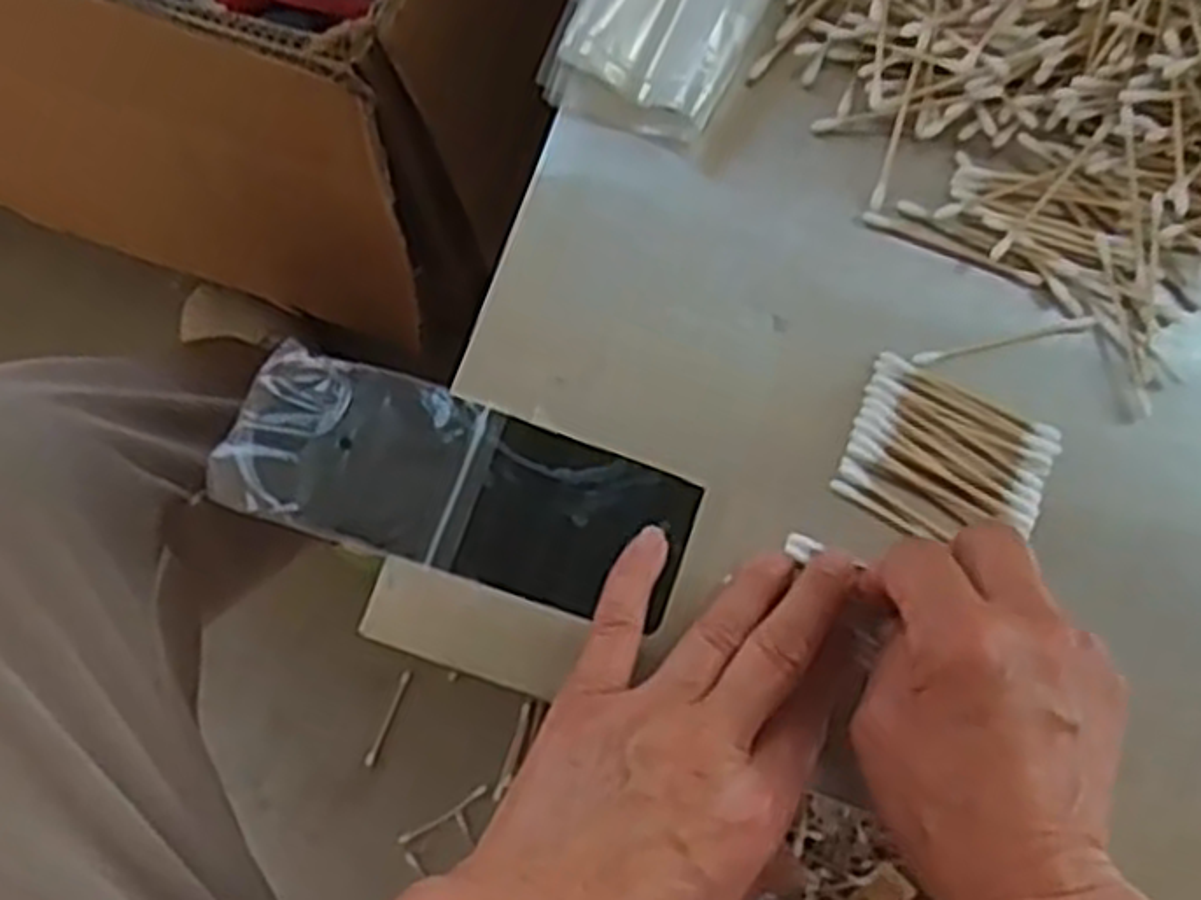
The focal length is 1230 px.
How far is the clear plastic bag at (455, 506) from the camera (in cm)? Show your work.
Edges: (236, 417), (680, 556)
Actual span ≈ 17.1 cm
Apparent span = √((680 − 236)² + (556 − 417)²) = 465 px
Depth = focal length × actual span / apparent span = 1230 × 17.1 / 465 = 45.2 cm
